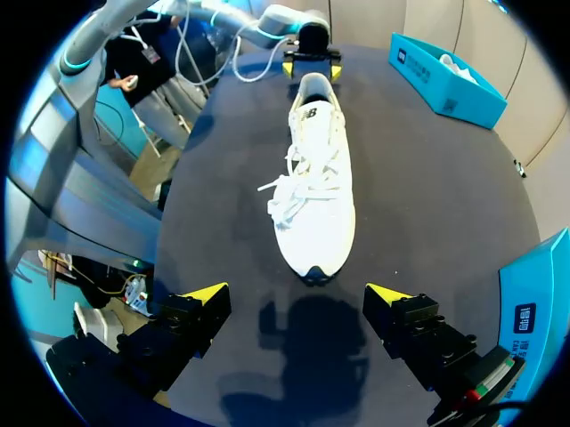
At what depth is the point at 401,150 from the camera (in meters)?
0.30

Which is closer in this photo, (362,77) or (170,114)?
(362,77)

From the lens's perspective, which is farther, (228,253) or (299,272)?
(228,253)

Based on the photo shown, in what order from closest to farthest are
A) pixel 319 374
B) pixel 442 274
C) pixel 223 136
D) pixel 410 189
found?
1. pixel 319 374
2. pixel 442 274
3. pixel 410 189
4. pixel 223 136

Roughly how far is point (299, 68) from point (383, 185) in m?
0.49

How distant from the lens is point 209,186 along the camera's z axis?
0.31 meters

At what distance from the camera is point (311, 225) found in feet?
0.62

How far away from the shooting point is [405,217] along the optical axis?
0.25 m

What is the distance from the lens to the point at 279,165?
1.011 feet

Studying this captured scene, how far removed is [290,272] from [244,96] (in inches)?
18.33

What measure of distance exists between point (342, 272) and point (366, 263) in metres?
0.04

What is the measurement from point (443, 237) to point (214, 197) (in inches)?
15.29

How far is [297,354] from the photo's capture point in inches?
7.81

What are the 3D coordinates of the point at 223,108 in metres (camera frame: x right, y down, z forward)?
(-0.196, -0.296, 0.410)

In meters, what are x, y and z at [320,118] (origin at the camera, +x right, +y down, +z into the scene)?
(0.027, -0.118, 0.197)

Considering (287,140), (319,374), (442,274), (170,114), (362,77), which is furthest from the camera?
(170,114)

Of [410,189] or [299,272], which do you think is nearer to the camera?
[299,272]

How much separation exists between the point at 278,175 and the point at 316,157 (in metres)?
0.12

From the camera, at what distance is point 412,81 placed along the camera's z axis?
1.237 ft

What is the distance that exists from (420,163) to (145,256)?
88.5 centimetres

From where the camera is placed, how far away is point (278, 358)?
19.8 cm

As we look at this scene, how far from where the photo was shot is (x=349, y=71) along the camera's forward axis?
431 millimetres

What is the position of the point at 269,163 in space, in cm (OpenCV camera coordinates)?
(-4.9, -9.7, 31.3)
